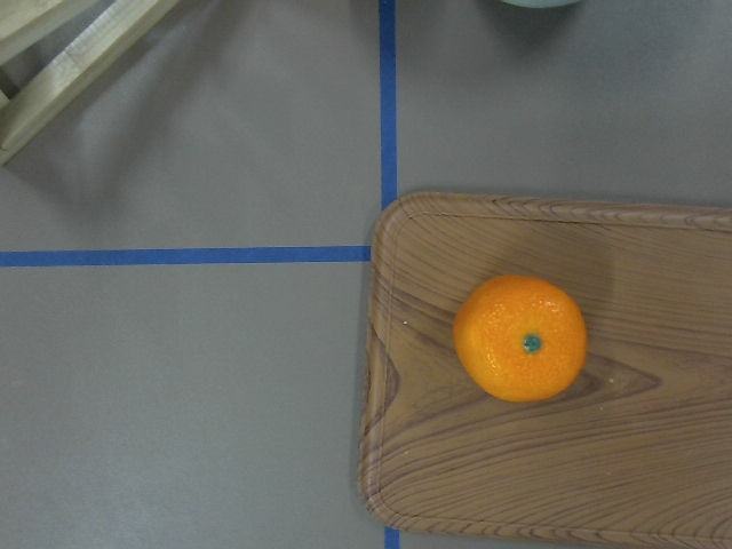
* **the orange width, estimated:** 7.1 cm
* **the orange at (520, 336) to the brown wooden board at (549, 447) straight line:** 9.5 cm
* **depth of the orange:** 28.2 cm
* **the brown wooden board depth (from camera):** 33.1 cm
